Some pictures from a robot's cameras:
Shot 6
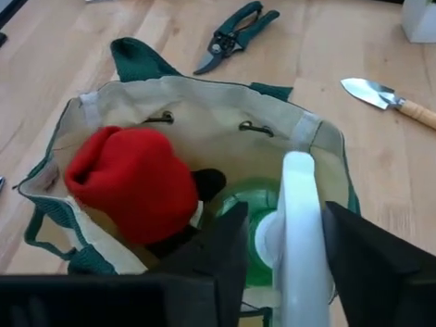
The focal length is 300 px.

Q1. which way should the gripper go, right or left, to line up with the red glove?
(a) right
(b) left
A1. (b) left

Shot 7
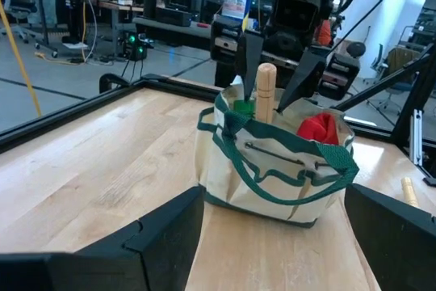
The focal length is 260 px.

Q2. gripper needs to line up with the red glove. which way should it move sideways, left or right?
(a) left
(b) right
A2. (b) right

